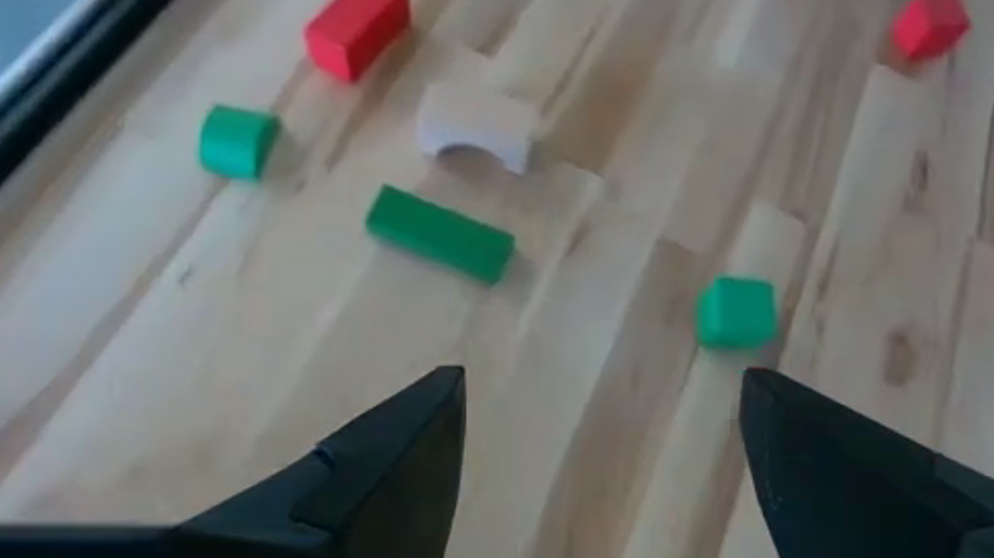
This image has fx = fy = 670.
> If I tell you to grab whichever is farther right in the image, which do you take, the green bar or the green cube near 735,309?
the green cube
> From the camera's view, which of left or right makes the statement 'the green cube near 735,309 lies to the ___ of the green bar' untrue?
left
